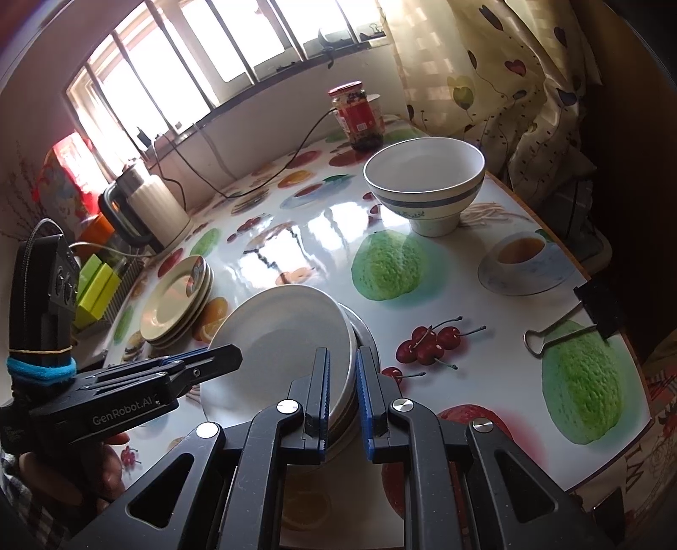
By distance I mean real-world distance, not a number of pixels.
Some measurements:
point (221, 386) ↔ point (272, 155) distance - 66.1 cm
point (241, 151) depth from viewpoint - 62.1 cm
point (409, 71) distance from lens - 41.1 cm
